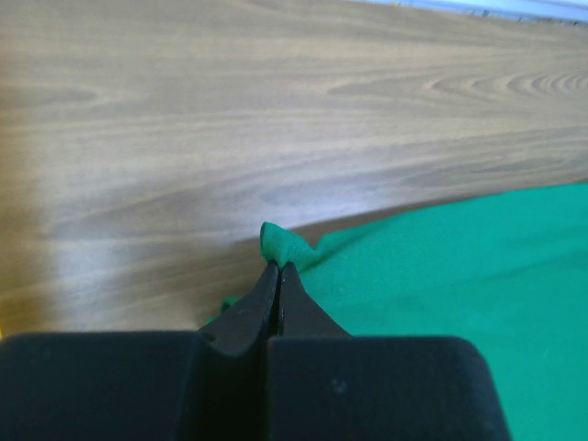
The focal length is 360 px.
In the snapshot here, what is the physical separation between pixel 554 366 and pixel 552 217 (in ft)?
0.457

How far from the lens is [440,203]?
294 mm

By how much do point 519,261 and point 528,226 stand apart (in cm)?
3.3

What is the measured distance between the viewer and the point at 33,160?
184 millimetres

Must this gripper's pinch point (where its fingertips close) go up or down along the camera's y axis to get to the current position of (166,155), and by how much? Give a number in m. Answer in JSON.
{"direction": "up", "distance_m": 0.057}

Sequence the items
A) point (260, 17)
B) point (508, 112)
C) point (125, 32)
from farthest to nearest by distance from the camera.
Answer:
1. point (508, 112)
2. point (260, 17)
3. point (125, 32)

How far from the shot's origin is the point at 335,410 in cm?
3.0

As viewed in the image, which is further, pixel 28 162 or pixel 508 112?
pixel 508 112

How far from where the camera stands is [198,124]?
0.219 metres

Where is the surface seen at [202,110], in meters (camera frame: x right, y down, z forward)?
(-0.058, -0.071, 0.220)

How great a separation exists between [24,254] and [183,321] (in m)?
0.088

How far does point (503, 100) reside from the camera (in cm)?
33.2

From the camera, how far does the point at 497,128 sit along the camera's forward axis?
0.326 meters

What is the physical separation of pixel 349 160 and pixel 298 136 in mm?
43

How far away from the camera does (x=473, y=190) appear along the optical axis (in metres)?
0.310

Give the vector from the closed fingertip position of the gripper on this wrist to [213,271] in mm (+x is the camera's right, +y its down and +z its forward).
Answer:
(-45, 12, 69)

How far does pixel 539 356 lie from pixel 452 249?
0.485ft

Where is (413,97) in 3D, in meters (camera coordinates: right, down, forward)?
(0.094, -0.103, 0.288)

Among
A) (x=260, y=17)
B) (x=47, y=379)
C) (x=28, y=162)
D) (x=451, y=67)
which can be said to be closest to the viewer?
(x=47, y=379)

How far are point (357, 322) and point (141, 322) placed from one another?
140mm

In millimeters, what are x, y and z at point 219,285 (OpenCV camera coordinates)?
(-47, 36, 220)

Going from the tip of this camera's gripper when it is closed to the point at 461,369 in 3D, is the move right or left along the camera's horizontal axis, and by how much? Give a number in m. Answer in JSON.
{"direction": "right", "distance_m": 0.021}

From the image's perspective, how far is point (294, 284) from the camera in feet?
0.379

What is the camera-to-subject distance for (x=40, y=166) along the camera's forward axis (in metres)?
0.185

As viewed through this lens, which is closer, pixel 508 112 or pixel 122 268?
pixel 122 268

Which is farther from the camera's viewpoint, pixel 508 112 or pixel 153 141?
pixel 508 112

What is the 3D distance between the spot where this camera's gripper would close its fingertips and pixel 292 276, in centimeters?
2.4
